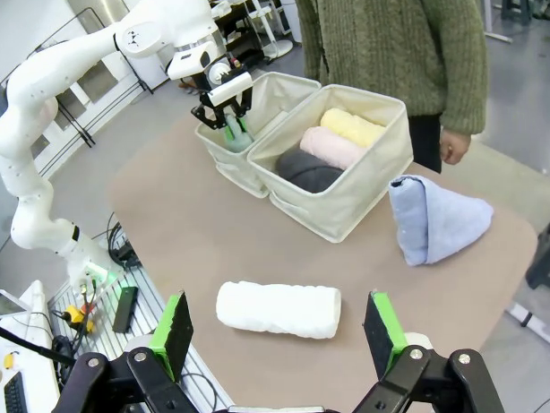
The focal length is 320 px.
Kindly provide the distance between the point at (132, 51) and the white roll at (279, 307). 49.3 cm
Please tell me the depth of the white roll at (279, 307) as seen from the camera. 49.2 cm
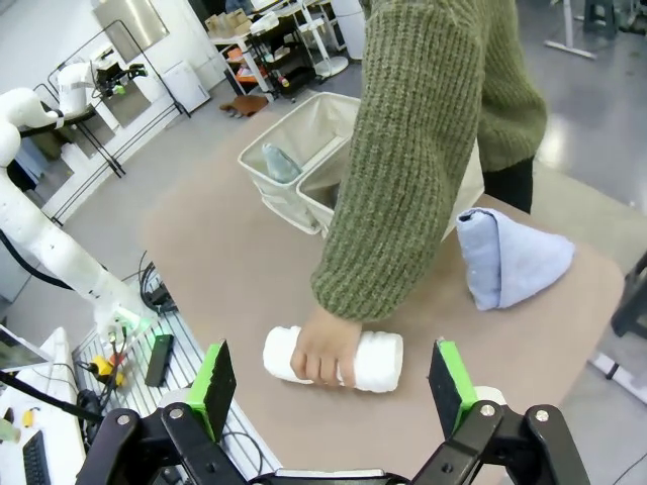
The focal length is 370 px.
Kindly provide the distance between the point at (286, 18) and the white towel at (376, 362). 322.4 cm
Please tell me the depth of the white towel at (376, 362) as seen from the camera. 46.7 cm
